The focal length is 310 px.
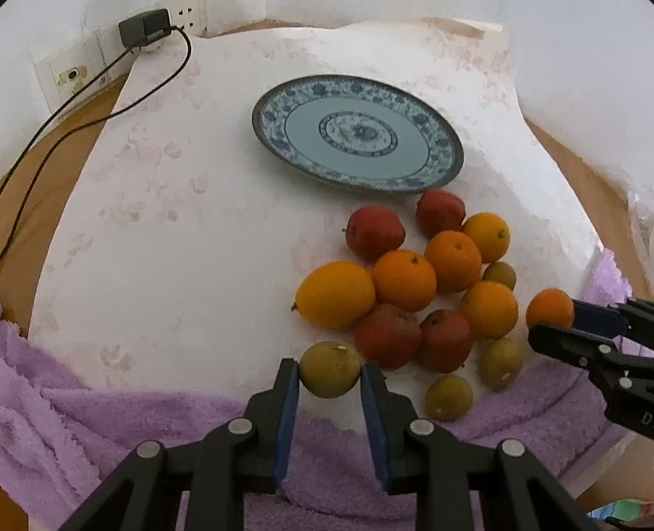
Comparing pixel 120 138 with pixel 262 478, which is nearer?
pixel 262 478

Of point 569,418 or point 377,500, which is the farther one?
point 569,418

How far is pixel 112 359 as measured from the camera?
0.426ft

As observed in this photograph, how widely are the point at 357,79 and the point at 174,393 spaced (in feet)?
1.029

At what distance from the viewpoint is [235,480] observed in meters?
0.057

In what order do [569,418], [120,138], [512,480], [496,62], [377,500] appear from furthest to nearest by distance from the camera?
[496,62]
[120,138]
[569,418]
[377,500]
[512,480]

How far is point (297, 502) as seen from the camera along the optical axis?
9.6 cm

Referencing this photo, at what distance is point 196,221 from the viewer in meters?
0.181

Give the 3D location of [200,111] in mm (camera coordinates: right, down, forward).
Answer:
(-119, -150, 246)

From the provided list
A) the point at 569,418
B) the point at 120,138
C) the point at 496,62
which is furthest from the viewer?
the point at 496,62

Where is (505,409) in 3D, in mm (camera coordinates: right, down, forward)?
(97, 75, 130)

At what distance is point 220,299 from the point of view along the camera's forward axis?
0.514 ft

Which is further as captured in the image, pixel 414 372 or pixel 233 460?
pixel 414 372

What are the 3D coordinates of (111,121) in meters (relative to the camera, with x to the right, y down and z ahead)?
(-0.222, -0.155, 0.232)

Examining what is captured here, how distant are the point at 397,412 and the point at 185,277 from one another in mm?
134

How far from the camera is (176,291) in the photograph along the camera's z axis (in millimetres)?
156

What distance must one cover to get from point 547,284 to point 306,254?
18.8 centimetres

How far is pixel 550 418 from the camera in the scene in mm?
120

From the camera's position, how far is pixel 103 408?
10.8 cm

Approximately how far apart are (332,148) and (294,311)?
135 mm

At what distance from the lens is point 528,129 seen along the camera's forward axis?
13.19 inches

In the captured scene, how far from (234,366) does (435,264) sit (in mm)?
119

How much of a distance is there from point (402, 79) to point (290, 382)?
1.253 feet
